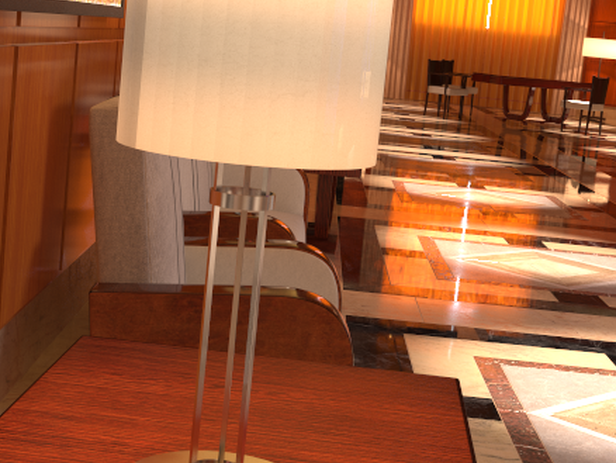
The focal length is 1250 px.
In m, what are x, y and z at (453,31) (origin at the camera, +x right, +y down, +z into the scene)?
(2.80, -3.85, 23.92)

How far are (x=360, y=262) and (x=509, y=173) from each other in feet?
18.4

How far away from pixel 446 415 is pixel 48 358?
229 centimetres

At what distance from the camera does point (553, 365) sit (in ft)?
15.4

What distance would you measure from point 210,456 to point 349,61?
2.07ft

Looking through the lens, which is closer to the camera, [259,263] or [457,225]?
[259,263]

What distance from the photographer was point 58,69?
3.72m

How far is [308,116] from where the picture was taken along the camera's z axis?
1.45 meters

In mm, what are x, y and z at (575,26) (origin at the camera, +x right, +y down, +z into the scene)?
(5131, -3936, 23826)

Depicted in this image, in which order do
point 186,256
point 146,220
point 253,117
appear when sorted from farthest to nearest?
point 186,256 > point 146,220 > point 253,117

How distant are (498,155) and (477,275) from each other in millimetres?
7400

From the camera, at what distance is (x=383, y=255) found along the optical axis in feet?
21.9

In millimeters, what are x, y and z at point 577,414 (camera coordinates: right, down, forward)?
(878, 595, 4099)

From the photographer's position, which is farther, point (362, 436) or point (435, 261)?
point (435, 261)

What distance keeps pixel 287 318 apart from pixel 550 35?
22192 mm

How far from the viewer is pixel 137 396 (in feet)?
6.71

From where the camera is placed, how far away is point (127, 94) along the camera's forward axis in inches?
59.7

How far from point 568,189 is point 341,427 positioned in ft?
30.2

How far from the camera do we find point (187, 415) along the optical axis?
1.97m

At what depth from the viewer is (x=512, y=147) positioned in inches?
590

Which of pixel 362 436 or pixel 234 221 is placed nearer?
pixel 362 436

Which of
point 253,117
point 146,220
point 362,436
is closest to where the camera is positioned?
point 253,117

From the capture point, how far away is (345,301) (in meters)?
5.44
